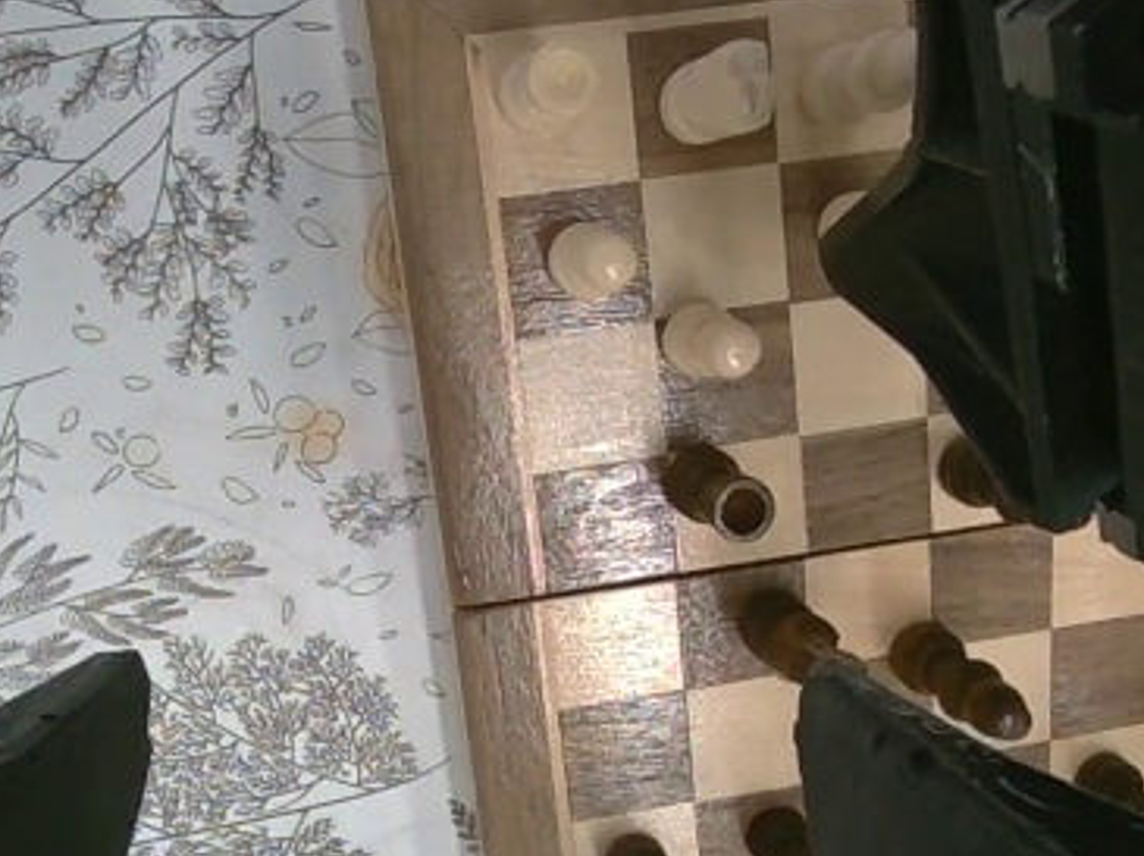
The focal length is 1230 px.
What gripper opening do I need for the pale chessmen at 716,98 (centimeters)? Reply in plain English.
Measured across, the pale chessmen at 716,98 comes to 1.6 centimeters.
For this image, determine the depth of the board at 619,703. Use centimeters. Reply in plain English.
Looking through the camera, the board at 619,703 is about 28.8 centimeters away.
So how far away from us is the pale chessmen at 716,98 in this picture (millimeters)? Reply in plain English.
The depth of the pale chessmen at 716,98 is 239 millimeters.
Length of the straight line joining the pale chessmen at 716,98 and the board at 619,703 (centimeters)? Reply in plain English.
The distance of the pale chessmen at 716,98 from the board at 619,703 is about 13.5 centimeters.
